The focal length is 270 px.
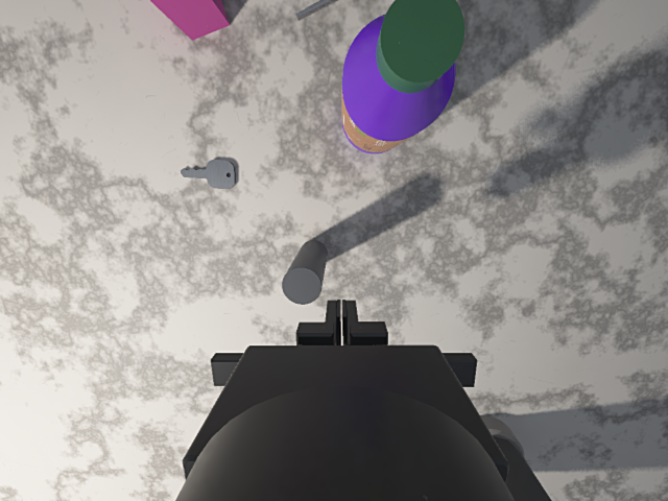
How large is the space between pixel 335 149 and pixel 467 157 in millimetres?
114

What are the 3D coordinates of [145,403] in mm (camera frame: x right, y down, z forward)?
(-214, 174, 308)

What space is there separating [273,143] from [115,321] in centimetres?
24.7

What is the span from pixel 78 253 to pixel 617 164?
49.9 centimetres

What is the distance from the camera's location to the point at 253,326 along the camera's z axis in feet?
0.92

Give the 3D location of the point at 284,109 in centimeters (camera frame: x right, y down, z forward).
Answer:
(-4.2, -11.9, 22.7)

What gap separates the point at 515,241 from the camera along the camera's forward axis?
0.824ft

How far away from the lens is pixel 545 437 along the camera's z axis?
306mm

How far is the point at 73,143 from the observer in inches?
9.39

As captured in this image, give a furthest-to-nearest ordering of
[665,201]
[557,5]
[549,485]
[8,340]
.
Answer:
[549,485] → [8,340] → [665,201] → [557,5]

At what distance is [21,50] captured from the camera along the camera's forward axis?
0.22 meters

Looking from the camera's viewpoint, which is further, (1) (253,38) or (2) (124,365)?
(2) (124,365)

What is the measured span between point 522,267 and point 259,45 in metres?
0.30

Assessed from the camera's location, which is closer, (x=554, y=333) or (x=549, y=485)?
(x=554, y=333)

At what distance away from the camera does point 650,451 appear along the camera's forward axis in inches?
12.12

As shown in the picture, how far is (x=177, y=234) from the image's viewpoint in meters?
0.26

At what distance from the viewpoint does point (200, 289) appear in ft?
0.89
